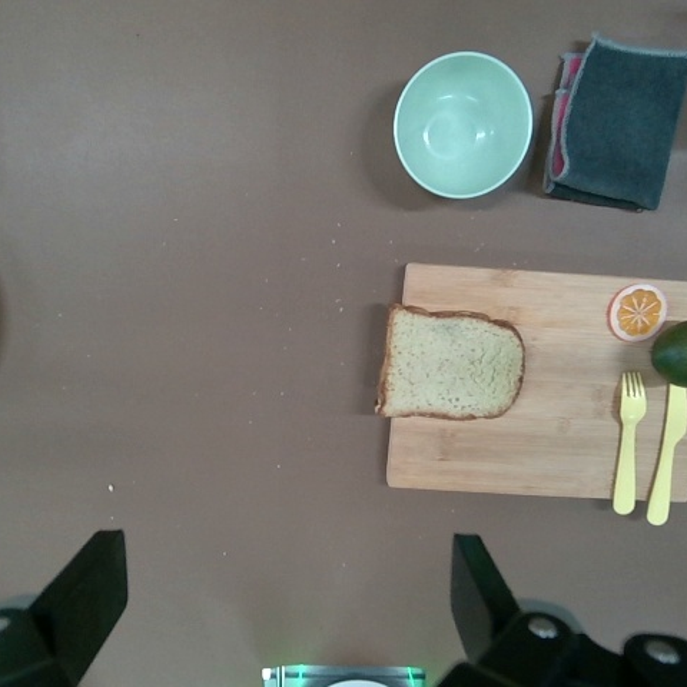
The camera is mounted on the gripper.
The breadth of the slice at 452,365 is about six inches.
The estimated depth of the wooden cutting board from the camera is twenty-three inches.
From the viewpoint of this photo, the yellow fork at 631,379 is twenty-two inches away.
